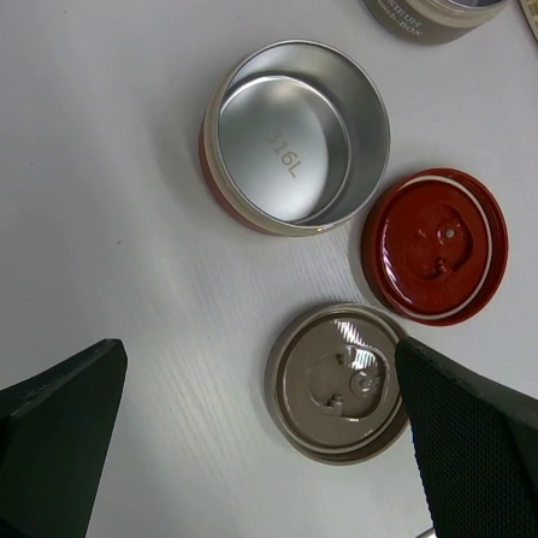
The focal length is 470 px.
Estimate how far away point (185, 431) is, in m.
0.32
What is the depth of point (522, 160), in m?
0.38
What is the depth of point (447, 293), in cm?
35.8
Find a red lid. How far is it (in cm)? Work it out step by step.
Location: (435, 241)
Edges: (402, 314), (471, 176)
Size in the image = sqrt((471 - 402)^2 + (314 - 176)^2) = 154 px
Real size ≈ 11.6 cm
Distance from the camera = focal length * real size / size in the image = 470 * 11.6 / 154 = 35.4 cm
